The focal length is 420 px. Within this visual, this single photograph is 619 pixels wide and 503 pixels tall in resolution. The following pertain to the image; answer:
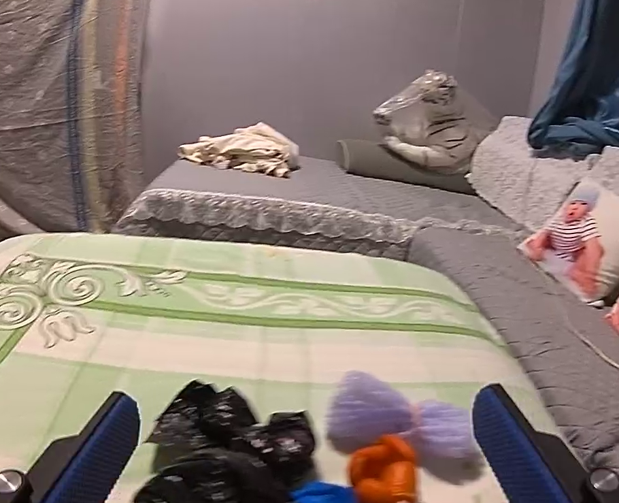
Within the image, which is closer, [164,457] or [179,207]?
[164,457]

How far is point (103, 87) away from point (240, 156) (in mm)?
685

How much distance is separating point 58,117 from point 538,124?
2093 mm

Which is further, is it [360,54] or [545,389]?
[360,54]

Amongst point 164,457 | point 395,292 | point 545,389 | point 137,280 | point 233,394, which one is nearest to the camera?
point 164,457

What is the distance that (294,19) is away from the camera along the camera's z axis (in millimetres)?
1966

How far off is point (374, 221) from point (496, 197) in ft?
2.810

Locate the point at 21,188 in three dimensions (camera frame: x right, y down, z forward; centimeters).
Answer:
(-133.7, -31.6, 159.9)

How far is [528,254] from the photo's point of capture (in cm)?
124.9

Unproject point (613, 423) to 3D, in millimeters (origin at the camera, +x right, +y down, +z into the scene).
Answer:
(516, 279, 524)

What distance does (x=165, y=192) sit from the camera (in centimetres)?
131.7

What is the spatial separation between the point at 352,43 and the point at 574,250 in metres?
1.565

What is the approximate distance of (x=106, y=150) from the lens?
1.648m

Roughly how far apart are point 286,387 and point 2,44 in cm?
200.9

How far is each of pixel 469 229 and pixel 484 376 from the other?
112.2cm

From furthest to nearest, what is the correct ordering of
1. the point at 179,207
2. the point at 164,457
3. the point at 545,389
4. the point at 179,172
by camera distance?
the point at 179,172 > the point at 179,207 > the point at 545,389 > the point at 164,457

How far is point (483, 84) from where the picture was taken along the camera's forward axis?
2180 millimetres

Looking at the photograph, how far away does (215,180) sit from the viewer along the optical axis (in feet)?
5.008

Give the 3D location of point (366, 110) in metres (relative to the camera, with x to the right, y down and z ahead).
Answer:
(0.309, -0.771, 2.186)

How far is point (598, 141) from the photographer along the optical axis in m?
1.372

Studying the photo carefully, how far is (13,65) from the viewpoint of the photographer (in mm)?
1400

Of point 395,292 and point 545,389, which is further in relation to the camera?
point 545,389

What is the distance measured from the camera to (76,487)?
69 millimetres
